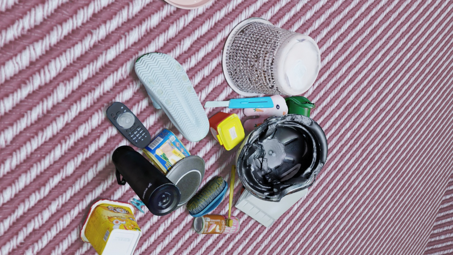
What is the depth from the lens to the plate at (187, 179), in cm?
88.1
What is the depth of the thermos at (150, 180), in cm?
71.1
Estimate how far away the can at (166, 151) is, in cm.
84.0
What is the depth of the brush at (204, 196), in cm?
96.6
